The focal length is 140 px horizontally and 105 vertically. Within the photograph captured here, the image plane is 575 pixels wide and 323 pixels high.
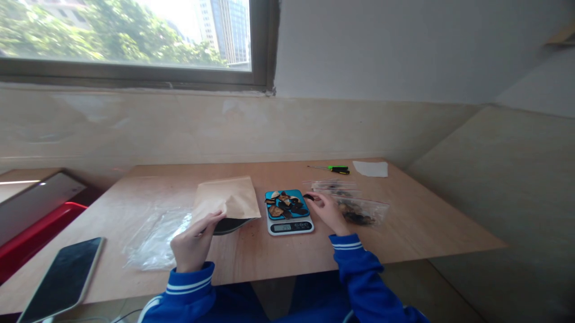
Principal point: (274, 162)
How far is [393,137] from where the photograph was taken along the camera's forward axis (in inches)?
26.25

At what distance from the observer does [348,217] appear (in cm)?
44.0

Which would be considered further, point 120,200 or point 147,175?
point 147,175

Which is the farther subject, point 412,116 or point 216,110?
point 412,116

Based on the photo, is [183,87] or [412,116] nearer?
[183,87]

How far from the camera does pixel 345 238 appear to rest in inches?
12.51

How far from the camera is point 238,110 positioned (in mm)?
499

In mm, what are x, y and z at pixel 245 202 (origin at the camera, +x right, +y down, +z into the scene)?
(-79, 145, 390)

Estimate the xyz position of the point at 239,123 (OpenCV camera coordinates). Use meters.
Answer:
(-0.131, -0.197, 0.537)

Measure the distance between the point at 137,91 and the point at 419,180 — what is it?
1.28 meters

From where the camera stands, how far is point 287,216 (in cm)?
42.1

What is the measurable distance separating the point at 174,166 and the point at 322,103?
28.04 inches

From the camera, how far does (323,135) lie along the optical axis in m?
0.62

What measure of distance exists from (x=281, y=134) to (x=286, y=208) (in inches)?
14.80

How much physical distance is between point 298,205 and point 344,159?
0.45 m

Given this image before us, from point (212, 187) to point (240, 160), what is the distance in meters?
0.25

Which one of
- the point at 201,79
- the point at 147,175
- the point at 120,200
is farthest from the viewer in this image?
the point at 147,175

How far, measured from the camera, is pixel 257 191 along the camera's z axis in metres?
0.55

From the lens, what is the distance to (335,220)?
13.47 inches

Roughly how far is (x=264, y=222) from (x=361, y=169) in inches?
21.26

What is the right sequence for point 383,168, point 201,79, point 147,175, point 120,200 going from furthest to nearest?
point 383,168, point 147,175, point 120,200, point 201,79

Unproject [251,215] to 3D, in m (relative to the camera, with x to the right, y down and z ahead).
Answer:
(-0.058, 0.174, 0.355)

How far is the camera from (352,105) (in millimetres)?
534
